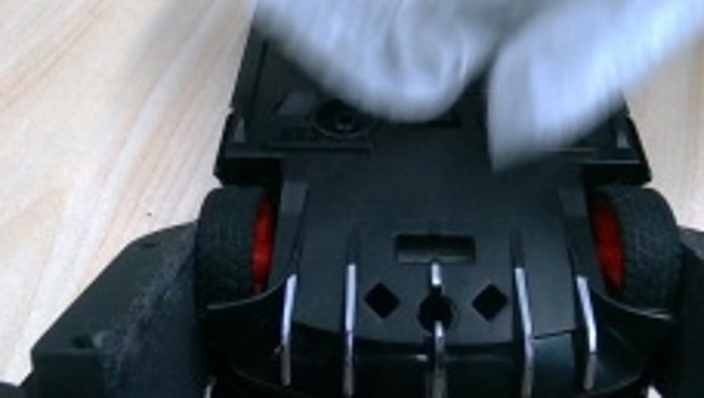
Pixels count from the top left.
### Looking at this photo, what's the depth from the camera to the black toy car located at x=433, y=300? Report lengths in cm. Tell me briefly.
Looks like 7.9cm.

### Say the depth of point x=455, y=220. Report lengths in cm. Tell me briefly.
8.4cm, roughly.

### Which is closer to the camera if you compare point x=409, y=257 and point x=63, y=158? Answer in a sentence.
Point x=409, y=257 is closest.

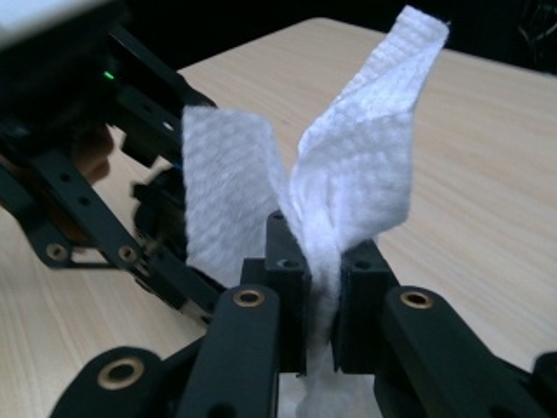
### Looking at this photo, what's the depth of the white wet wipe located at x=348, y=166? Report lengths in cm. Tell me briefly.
Looks like 8.9cm.

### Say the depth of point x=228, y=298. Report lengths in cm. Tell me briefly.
6.9cm, roughly.

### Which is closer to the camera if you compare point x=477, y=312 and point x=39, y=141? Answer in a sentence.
Point x=39, y=141 is closest.

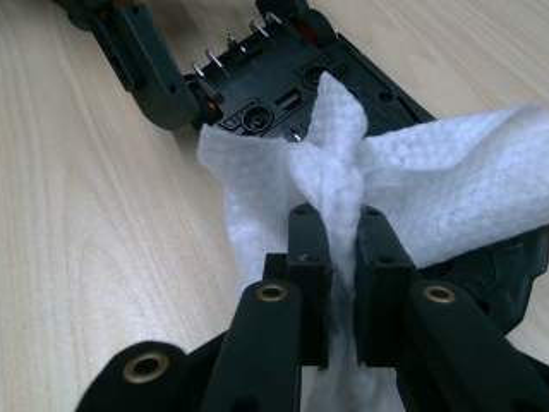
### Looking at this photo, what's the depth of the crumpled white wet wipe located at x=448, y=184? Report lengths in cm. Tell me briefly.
Looks like 10.0cm.

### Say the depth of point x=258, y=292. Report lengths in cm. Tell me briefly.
6.8cm, roughly.

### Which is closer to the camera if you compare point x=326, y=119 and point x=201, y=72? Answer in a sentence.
Point x=326, y=119 is closest.

